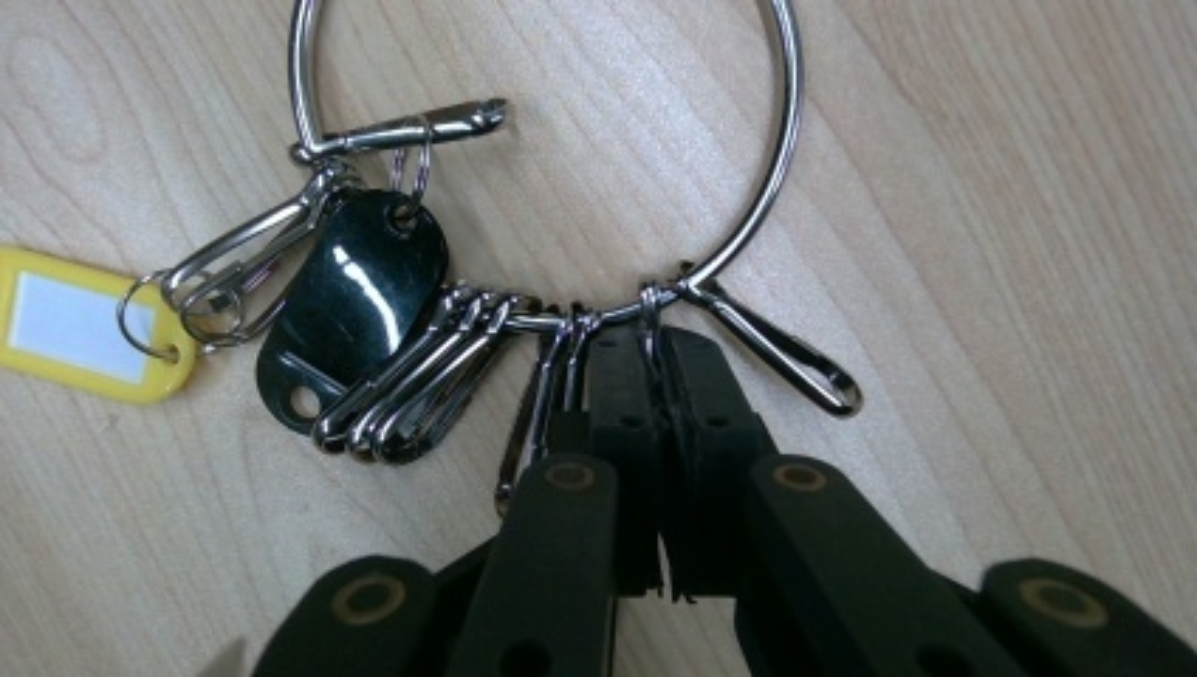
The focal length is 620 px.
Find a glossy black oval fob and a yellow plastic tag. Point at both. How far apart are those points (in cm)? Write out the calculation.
Glossy black oval fob: pixel (345, 303), depth ≈ 10.2 cm
Yellow plastic tag: pixel (80, 331), depth ≈ 10.6 cm
Offset in the image plane ≈ 4.8 cm
Depth offset = 10.6 − 10.2 = 0.4 cm
Distance = √(offset in the image plane² + depth offset²) = √(4.8² + 0.4²) = 4.8 cm
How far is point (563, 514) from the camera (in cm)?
6.5
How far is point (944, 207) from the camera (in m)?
0.108
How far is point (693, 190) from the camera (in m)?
0.108
